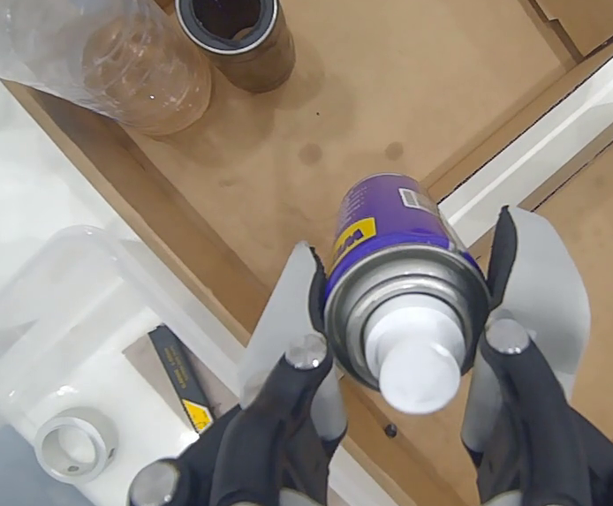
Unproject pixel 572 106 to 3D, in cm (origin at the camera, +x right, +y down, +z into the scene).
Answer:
(19.2, -10.8, 27.4)

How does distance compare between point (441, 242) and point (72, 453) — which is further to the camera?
point (72, 453)

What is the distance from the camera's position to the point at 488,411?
0.264ft

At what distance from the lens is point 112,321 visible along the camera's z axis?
0.317 meters

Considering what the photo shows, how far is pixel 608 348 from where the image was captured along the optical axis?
28.2cm

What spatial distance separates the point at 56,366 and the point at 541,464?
33.6 centimetres

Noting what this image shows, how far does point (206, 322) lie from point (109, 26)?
0.137 metres

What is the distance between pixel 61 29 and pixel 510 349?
7.08 inches

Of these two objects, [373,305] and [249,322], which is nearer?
[373,305]

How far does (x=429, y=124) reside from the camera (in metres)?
0.284

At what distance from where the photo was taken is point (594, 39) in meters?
0.243

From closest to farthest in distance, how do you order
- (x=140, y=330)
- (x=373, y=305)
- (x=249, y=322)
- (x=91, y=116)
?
(x=373, y=305)
(x=249, y=322)
(x=91, y=116)
(x=140, y=330)

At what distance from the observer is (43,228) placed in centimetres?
31.7

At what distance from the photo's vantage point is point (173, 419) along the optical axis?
31.8cm

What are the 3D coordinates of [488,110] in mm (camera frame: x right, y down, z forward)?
(127, -101, 278)

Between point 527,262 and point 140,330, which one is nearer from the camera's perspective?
point 527,262

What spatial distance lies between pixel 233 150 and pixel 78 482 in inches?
9.70

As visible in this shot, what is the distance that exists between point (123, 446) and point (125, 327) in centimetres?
8.5

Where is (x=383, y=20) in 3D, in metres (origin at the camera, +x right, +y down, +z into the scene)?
(0.051, -0.158, 0.281)

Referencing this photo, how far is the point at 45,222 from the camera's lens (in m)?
0.317

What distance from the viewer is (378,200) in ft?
0.423

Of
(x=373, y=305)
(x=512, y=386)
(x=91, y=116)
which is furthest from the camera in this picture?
(x=91, y=116)
